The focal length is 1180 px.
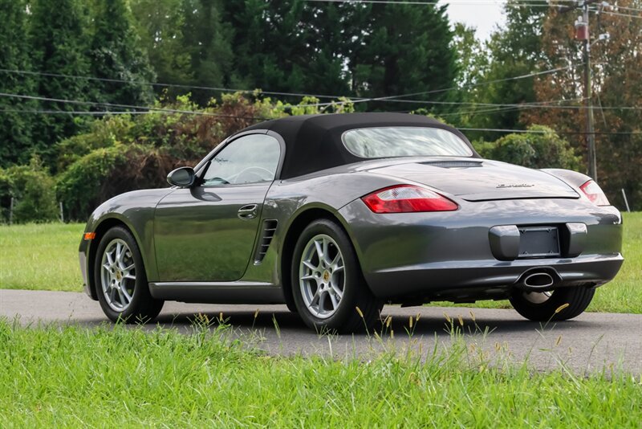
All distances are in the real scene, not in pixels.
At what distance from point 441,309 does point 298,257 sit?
256 cm

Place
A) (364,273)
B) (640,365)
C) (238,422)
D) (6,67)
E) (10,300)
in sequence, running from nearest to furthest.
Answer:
(238,422), (640,365), (364,273), (10,300), (6,67)

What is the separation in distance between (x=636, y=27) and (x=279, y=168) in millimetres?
61150

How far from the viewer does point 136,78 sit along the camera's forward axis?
64.8 meters

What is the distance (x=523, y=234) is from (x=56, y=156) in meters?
55.7

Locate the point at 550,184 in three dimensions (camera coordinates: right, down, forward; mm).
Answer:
(1438, -188, 7395)

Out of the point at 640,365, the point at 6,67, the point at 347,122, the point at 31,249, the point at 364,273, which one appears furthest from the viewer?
the point at 6,67

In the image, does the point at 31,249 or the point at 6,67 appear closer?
the point at 31,249

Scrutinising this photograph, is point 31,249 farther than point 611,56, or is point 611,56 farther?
point 611,56

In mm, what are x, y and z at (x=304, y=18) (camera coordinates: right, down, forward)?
(-920, -10972, 66125)

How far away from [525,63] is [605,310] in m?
69.1

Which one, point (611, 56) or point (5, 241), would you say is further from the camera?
point (611, 56)

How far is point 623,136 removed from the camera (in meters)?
65.9

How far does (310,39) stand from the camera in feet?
217

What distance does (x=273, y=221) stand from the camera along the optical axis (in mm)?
7668

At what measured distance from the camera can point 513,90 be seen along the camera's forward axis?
73.2 meters

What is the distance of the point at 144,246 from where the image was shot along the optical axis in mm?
8789

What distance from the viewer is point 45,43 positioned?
6272 centimetres

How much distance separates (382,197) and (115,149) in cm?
4054

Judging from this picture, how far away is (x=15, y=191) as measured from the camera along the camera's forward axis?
2035 inches

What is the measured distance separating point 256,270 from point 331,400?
338cm

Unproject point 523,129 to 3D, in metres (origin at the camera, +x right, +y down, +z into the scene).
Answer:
(12.20, -5.10, 71.19)

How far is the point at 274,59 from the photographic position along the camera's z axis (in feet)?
208
